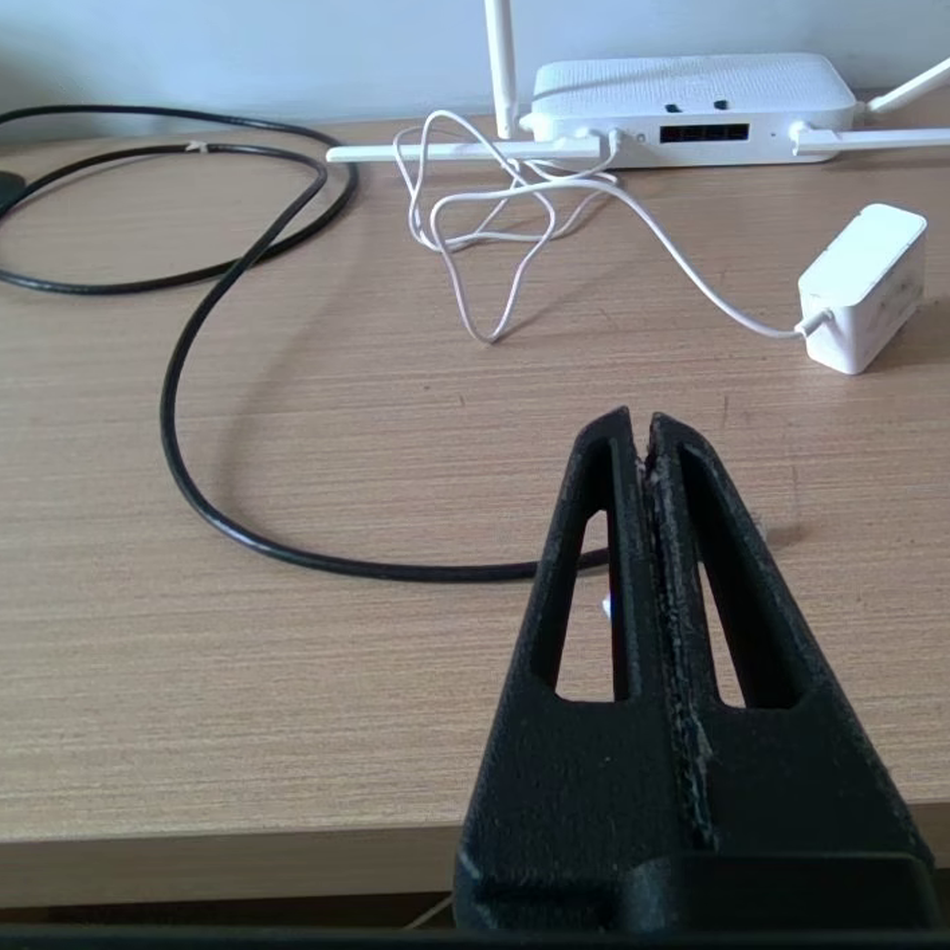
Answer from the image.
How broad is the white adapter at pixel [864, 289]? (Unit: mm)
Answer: roughly 72 millimetres
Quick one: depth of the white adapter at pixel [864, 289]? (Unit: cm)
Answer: Maybe 35.2 centimetres.
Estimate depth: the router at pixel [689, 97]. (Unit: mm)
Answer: Close to 574 millimetres.
